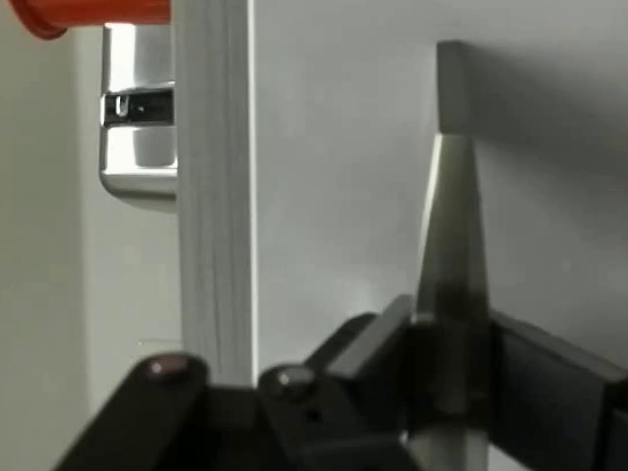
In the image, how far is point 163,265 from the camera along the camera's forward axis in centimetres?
98.8

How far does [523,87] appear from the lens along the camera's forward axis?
0.186 meters

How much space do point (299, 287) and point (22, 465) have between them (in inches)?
37.39

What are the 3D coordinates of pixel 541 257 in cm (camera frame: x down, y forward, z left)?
(0.5, 18.4, -4.9)

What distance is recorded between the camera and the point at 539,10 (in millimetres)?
186

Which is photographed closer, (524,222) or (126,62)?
(524,222)

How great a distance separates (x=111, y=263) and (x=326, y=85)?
0.837m

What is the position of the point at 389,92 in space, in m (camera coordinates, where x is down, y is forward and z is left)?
(-0.032, 0.186, -0.016)

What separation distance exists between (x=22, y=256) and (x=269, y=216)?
0.858 meters

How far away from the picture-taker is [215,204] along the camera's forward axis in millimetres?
264

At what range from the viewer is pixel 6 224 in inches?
38.26

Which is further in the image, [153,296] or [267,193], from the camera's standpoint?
[153,296]

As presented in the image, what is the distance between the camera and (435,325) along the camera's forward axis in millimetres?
148

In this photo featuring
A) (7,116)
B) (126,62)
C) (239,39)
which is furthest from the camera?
(7,116)

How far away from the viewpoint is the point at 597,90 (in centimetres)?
18.5

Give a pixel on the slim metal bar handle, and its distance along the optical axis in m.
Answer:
[452, 214], 0.158 m

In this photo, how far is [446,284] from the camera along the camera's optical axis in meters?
0.153
